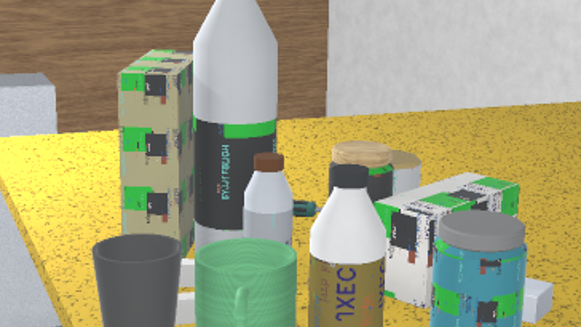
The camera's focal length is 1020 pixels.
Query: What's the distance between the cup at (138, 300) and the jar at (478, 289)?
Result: 27.5 cm
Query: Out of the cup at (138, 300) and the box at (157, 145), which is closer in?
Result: the cup
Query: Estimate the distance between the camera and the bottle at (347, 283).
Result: 81.3 cm
